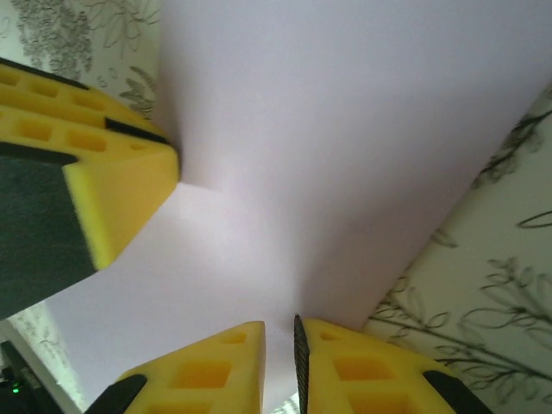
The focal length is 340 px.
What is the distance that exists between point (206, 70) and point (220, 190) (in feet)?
0.118

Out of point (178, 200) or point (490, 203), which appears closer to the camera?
point (490, 203)

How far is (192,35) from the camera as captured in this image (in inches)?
3.91

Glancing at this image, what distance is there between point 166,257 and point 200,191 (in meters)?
0.040

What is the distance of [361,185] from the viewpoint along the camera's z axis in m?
0.075

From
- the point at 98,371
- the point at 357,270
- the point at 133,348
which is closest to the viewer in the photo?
the point at 357,270

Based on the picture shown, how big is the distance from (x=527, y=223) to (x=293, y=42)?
0.061 m

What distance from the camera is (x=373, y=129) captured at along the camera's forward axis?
7.1 cm

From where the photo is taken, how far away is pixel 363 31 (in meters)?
0.068

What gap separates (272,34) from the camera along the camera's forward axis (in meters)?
0.082

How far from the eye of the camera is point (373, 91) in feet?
0.227

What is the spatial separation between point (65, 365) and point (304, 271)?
291 mm

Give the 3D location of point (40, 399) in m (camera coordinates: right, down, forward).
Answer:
(-0.247, 0.200, 0.345)

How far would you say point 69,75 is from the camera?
155 millimetres

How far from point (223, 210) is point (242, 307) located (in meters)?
0.033

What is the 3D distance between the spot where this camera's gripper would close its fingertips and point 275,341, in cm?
1.5

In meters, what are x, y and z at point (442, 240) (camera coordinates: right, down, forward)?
(0.033, 0.007, 0.068)

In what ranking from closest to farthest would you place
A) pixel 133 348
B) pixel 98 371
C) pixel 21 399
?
pixel 133 348
pixel 98 371
pixel 21 399

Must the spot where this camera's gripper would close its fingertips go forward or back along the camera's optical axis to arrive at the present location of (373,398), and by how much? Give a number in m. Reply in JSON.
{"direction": "back", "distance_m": 0.035}

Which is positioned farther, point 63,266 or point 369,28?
point 63,266

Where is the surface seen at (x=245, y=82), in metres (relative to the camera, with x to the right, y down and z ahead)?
(-0.009, -0.034, 0.091)

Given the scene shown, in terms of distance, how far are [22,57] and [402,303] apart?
22.7 cm

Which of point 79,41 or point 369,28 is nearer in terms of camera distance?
point 369,28

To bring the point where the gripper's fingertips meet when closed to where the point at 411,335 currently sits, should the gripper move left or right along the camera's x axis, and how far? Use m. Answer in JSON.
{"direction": "right", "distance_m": 0.030}

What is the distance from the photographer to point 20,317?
0.350 m

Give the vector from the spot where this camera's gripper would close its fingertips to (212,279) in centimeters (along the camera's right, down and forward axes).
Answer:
(-2.5, -0.9, 2.7)

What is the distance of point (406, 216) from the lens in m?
0.071
